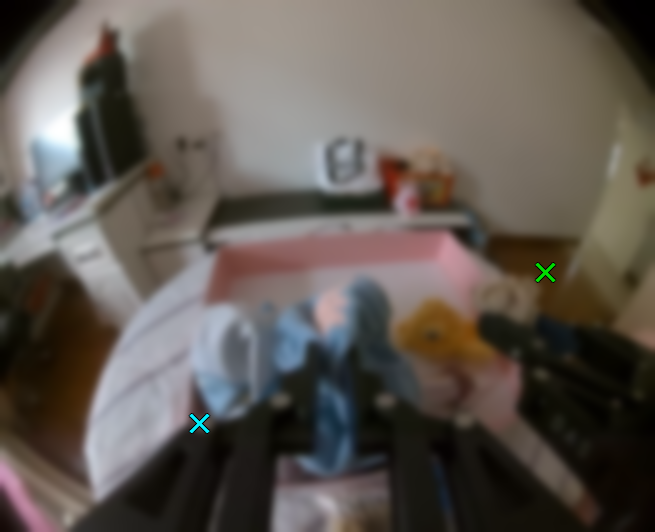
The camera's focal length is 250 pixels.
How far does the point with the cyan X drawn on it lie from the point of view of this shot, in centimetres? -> roughly 6.6cm
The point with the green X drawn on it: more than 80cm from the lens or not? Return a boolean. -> true
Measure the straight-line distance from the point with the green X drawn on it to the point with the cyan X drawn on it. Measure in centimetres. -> roughly 226.0cm
